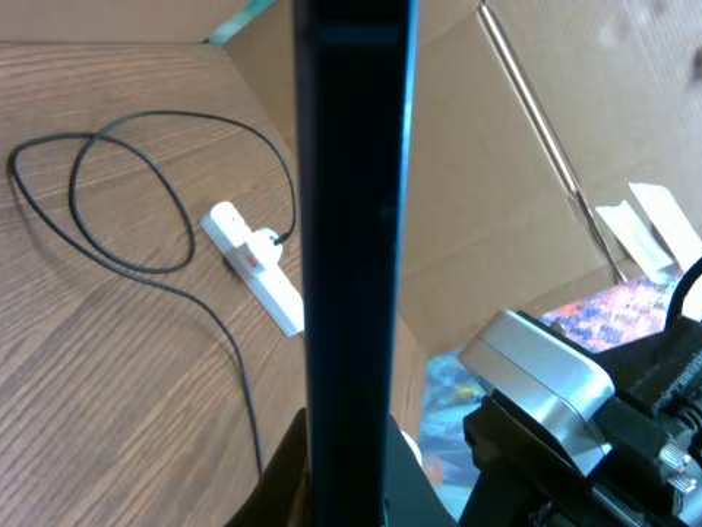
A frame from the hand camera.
**Question:** From this vantage point, how far off is the spot at (167,60)? [cm] Number only.
**Answer:** 73.2

**Question:** How far do you reckon the spot at (530,173) is from the spot at (21,50)? [cm] Number only.
**Answer:** 81.6

**Question:** i need the depth for the spot at (94,183)
[cm] Number only.
**Answer:** 50.2

**Question:** Which one is closer up, the spot at (87,429) or the spot at (165,357)?
**Answer:** spot at (87,429)

**Question:** distance camera the spot at (21,50)
[cm] Number only.
**Answer:** 49.7

**Question:** How far does the spot at (530,173) lie from the point of view of this shot? [cm] Number only.
**Answer:** 92.1

